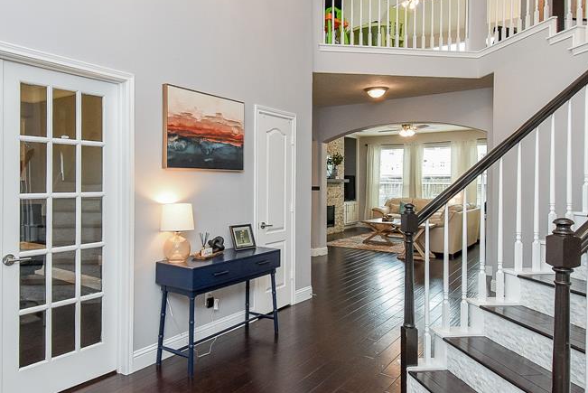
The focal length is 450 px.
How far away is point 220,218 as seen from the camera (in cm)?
404

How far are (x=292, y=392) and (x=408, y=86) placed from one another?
5.05 meters

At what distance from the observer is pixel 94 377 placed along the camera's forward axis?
302 cm

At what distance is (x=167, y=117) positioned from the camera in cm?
341

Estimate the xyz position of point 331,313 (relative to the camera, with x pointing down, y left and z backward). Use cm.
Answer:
(123, -37, -479)

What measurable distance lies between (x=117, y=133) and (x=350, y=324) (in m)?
2.78

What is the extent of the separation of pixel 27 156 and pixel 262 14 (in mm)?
2765

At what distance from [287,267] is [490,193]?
2.57m

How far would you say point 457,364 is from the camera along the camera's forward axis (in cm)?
275

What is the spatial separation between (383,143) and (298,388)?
11.8 m

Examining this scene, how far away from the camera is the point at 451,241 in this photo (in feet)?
29.8

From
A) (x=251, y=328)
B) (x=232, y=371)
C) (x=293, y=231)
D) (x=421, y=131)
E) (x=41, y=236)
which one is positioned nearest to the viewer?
(x=41, y=236)

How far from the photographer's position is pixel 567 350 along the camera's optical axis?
68.7 inches

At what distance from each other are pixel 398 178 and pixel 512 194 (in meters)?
8.40

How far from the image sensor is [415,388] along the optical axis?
2.82 m

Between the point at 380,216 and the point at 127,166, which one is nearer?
the point at 127,166

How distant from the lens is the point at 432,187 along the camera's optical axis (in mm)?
13399

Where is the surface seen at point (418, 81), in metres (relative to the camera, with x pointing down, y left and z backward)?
(-1.60, -1.71, -6.48)

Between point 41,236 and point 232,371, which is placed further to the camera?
point 232,371

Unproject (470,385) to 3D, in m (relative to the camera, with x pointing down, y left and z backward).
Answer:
(1.06, -0.97, -2.62)

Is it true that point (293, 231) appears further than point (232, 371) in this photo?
Yes

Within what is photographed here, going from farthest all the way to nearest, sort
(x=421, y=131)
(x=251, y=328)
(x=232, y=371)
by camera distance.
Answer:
(x=421, y=131)
(x=251, y=328)
(x=232, y=371)

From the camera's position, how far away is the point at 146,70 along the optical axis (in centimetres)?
326
